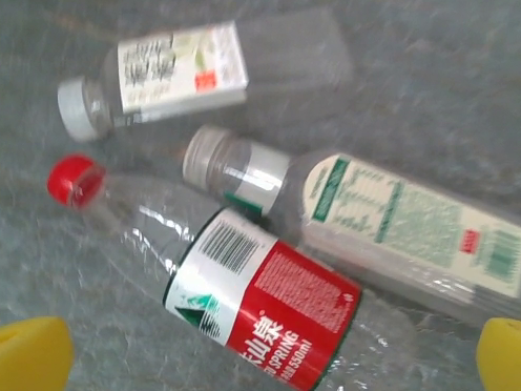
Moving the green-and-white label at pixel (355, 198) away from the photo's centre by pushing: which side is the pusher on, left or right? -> left
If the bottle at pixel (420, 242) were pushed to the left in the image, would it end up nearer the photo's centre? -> yes
